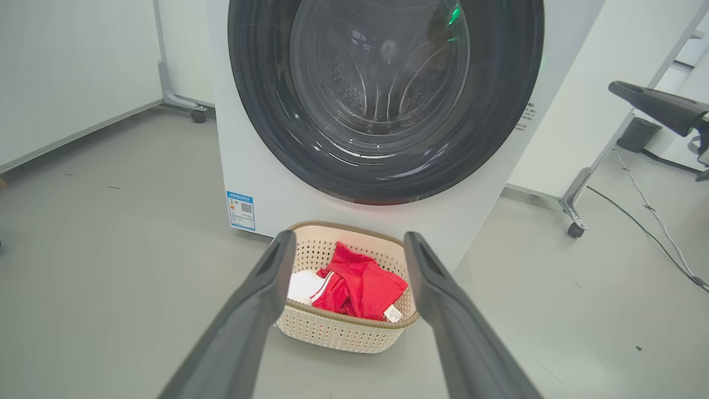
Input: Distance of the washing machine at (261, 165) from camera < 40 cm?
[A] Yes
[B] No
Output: B
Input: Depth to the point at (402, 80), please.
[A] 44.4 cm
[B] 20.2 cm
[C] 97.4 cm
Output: A
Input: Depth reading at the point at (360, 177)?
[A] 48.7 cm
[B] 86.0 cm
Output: A
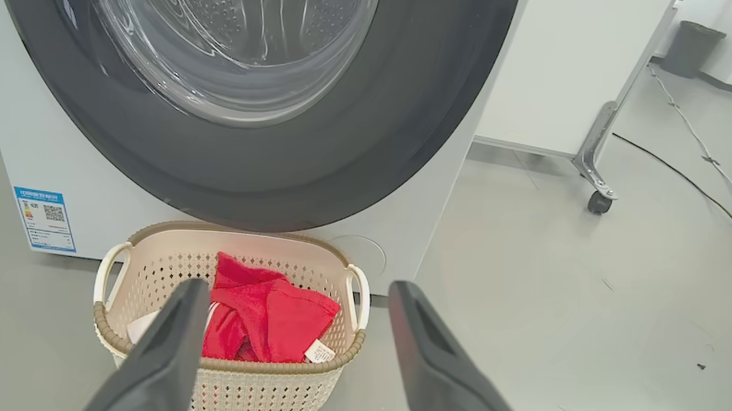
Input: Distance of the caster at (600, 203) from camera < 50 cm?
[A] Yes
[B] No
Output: B
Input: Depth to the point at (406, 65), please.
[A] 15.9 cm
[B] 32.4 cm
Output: B
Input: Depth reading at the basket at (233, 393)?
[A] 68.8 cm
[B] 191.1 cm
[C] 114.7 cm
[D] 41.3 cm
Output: D
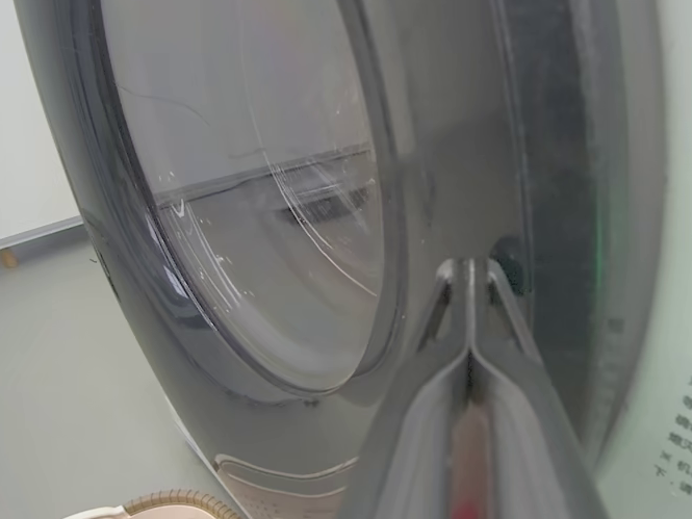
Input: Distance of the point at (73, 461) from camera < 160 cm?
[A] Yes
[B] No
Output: A
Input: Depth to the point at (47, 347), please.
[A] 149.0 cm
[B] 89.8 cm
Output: B
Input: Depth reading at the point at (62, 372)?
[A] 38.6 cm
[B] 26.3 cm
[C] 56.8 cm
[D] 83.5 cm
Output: D
